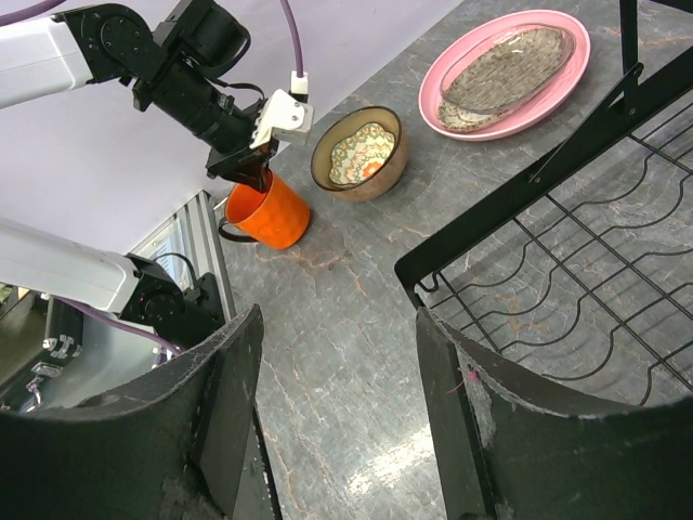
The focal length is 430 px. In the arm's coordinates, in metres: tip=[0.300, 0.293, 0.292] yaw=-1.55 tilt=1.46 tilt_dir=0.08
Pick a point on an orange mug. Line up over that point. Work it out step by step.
Orange mug: pixel (275, 217)
Spot straight below the gripper: (504, 443)
Gap right in the image ~ -0.218 m
Gap up in the image ~ 0.287 m
Image right, in the arm's axes = (cos(yaw), sin(yaw)) = (cos(-1.55), sin(-1.55)) = (0.021, -1.000)
Image up, in the arm's axes = (-sin(yaw), cos(yaw)) = (1.000, 0.021)
Move = gap right * image right + gap up * image up = -0.218 * (0.021, -1.000) + 0.287 * (1.000, 0.021) = (0.282, 0.224) m
New position = tip + move = (0.300, 0.293) + (0.282, 0.224) = (0.582, 0.517) m
Length of the move = sqrt(0.282**2 + 0.224**2) = 0.360 m
Lined up to begin with (within 0.02 m)? 0.360 >= 0.02, so no
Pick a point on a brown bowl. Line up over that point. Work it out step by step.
Brown bowl: pixel (386, 178)
Spot straight below the gripper: (504, 443)
Gap right in the image ~ -0.066 m
Gap up in the image ~ 0.293 m
Image right, in the arm's axes = (cos(yaw), sin(yaw)) = (cos(-1.55), sin(-1.55)) = (0.021, -1.000)
Image up, in the arm's axes = (-sin(yaw), cos(yaw)) = (1.000, 0.021)
Move = gap right * image right + gap up * image up = -0.066 * (0.021, -1.000) + 0.293 * (1.000, 0.021) = (0.292, 0.072) m
New position = tip + move = (0.300, 0.293) + (0.292, 0.072) = (0.592, 0.365) m
Length of the move = sqrt(0.292**2 + 0.072**2) = 0.301 m
Lined up to begin with (within 0.02 m)? 0.301 >= 0.02, so no
